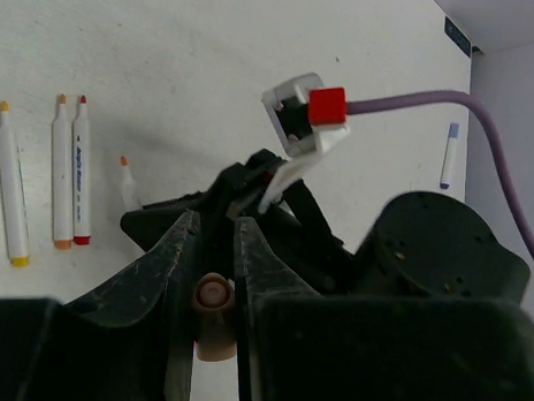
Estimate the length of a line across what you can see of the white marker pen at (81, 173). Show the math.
Real size ~ 11.1 cm
Edge pixels: (81, 97), (81, 244)
Apparent size = 244 - 97 = 147 px
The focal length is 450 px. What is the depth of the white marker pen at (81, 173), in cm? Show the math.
Depth = focal length * real size / apparent size = 450 * 11.1 / 147 = 34.0 cm
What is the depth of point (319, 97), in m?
0.234
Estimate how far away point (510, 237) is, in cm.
76.2
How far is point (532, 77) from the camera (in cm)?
81.0
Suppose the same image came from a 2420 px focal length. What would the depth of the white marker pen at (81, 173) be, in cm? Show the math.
Depth = focal length * real size / apparent size = 2420 * 11.1 / 147 = 182.7 cm
